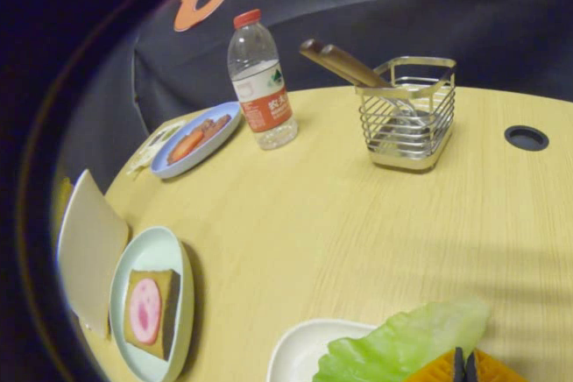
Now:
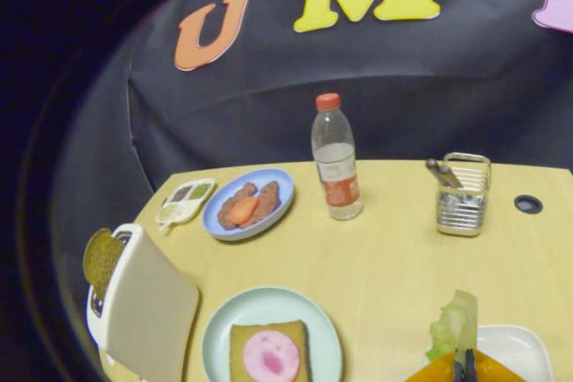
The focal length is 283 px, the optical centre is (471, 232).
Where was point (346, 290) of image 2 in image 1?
[227, 237]
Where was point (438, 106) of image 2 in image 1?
[430, 29]
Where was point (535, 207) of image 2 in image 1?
[537, 143]
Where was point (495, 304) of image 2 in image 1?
[404, 288]
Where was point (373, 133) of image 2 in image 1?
hidden
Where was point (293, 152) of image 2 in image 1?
hidden
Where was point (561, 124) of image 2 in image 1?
out of view
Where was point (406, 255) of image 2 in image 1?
[311, 195]
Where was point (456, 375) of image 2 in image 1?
on the gripper
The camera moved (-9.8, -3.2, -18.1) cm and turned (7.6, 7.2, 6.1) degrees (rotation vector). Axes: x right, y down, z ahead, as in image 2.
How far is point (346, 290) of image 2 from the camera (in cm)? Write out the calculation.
Match in image 1: (227, 237)
Lens distortion: too large to triangulate
Estimated depth ≈ 34.9 cm
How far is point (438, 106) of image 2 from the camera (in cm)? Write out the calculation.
Match in image 1: (430, 29)
Lens distortion: too large to triangulate
Estimated depth ≈ 63.2 cm
